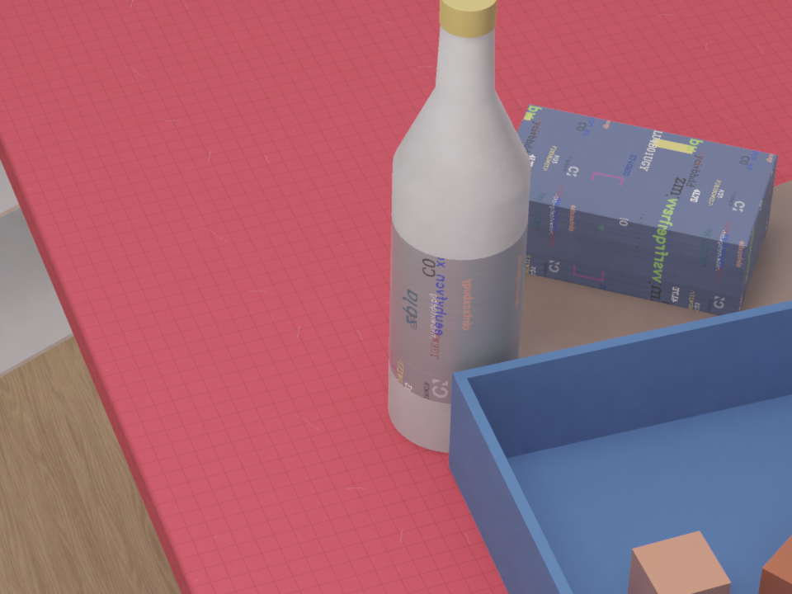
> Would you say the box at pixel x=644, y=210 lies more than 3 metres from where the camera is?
No
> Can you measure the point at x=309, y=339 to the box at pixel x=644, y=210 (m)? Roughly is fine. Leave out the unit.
0.2
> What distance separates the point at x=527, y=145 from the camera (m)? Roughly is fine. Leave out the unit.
1.7
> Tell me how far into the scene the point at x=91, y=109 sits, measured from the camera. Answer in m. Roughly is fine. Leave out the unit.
1.9
